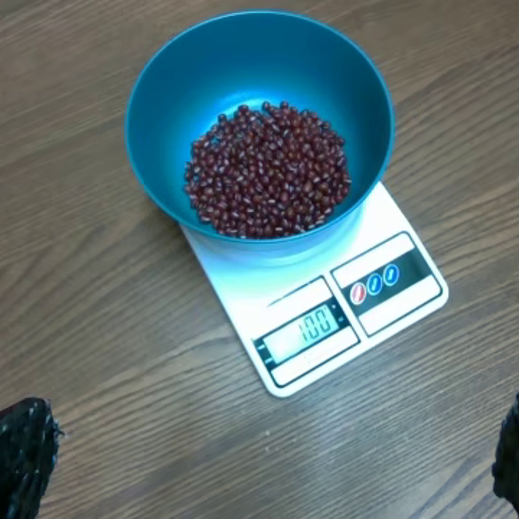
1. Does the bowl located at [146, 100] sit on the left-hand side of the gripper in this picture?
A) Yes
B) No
A) Yes
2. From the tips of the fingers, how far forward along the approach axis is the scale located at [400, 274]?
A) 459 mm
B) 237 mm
B) 237 mm
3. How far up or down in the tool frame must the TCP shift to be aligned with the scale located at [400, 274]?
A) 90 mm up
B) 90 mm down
B) 90 mm down
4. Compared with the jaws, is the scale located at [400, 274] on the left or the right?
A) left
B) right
B) right
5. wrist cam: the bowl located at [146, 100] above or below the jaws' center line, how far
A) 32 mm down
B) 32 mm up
B) 32 mm up
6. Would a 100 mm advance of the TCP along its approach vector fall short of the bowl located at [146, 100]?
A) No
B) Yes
B) Yes
